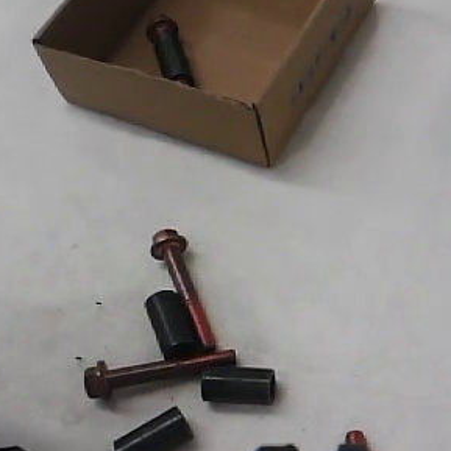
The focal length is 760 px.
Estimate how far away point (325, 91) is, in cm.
48.0
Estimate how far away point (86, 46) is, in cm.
49.2
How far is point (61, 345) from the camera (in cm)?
41.2
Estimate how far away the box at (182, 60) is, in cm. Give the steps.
True size ≈ 17.9 cm
Endpoints: (42, 60), (337, 60)
Size in the image = 337 - 42 = 295 px
Distance = focal length * true size / size in the image = 760 * 17.9 / 295 = 46.1 cm
